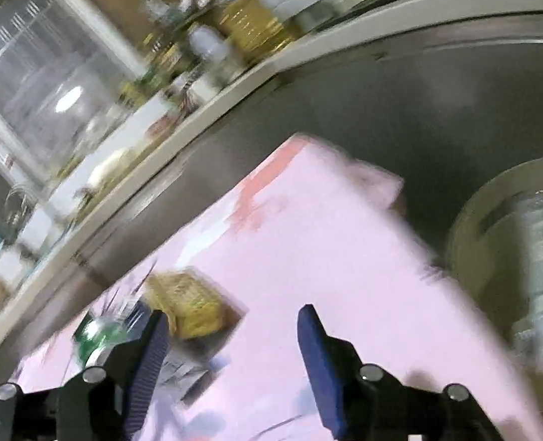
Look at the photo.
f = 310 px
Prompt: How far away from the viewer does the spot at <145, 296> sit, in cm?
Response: 31 cm

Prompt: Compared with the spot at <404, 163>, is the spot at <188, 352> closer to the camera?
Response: yes

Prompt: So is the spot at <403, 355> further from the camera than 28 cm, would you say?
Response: no

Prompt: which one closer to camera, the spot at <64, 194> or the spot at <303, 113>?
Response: the spot at <303, 113>

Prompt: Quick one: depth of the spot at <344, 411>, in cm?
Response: 7 cm

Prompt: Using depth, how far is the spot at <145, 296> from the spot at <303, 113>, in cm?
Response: 73 cm

